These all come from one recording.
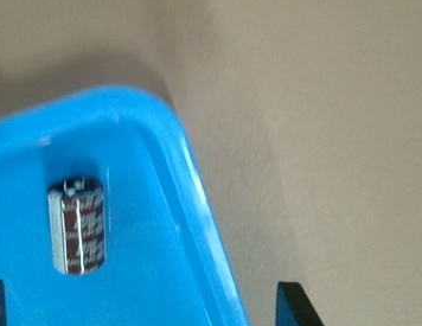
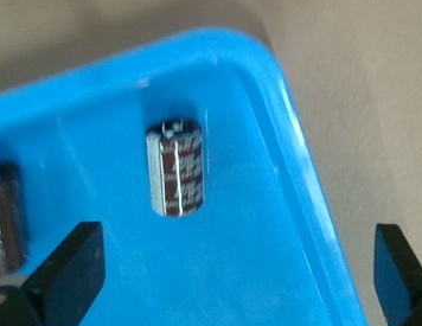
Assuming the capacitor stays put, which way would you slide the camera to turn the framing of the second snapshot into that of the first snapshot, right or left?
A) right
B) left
A
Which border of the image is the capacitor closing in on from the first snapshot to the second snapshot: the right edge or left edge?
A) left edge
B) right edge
B
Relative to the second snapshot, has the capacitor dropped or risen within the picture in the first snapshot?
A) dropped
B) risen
A
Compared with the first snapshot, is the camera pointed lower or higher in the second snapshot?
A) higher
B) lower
B
